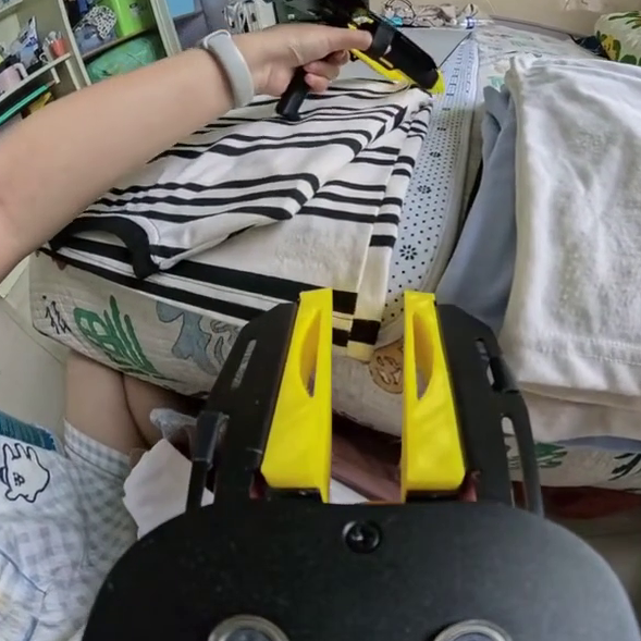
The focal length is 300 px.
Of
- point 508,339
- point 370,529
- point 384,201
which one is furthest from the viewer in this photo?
point 384,201

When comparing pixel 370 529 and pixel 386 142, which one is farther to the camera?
pixel 386 142

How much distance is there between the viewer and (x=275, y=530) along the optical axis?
0.049 meters

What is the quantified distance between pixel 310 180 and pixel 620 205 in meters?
0.196

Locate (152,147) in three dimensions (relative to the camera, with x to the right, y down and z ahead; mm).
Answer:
(-141, -134, 206)

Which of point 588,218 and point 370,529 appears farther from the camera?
point 588,218

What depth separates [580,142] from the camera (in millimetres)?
130

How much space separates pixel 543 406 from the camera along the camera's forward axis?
0.396ft

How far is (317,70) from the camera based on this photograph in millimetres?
232

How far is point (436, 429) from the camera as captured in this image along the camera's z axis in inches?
2.62

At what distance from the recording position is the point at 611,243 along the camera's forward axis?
0.347ft

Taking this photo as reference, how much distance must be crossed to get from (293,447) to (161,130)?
9.89 inches

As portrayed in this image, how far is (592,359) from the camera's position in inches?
3.91

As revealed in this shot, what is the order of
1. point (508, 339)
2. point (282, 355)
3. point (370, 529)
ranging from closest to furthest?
point (370, 529)
point (282, 355)
point (508, 339)

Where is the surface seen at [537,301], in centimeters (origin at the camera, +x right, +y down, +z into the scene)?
(9.8, -0.7, 11.6)

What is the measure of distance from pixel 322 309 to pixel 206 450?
0.059 metres

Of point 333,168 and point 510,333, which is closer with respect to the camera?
point 510,333

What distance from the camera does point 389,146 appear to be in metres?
0.226

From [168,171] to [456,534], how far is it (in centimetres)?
30.1

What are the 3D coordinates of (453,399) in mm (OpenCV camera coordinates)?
(34, 21, 73)

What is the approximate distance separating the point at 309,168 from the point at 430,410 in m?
0.185

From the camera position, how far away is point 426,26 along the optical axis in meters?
0.979

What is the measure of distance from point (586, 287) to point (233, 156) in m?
0.262
